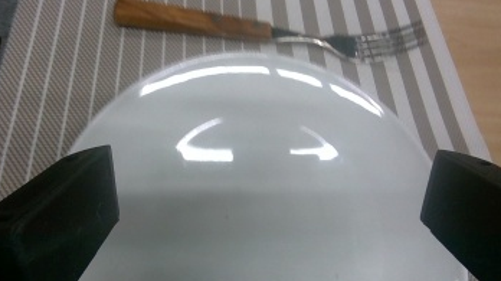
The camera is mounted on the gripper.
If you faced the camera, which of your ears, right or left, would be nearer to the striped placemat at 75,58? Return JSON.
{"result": "right"}
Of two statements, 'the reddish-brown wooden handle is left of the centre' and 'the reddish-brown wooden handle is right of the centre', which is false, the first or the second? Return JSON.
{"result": "the second"}
